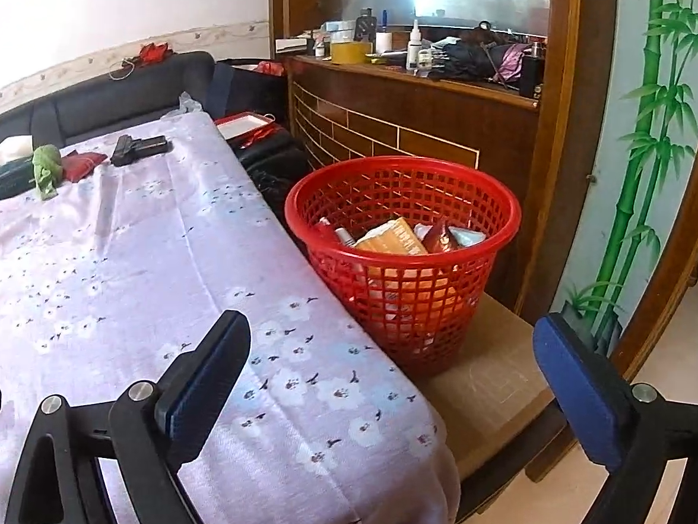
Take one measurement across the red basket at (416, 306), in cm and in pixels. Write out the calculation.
True size ≈ 19.0 cm
Edges: (288, 195), (483, 290)
Apparent size = sqrt((483 - 288)^2 + (290 - 195)^2) = 217 px
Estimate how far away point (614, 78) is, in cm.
50.0
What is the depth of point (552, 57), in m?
0.456
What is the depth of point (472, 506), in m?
0.309
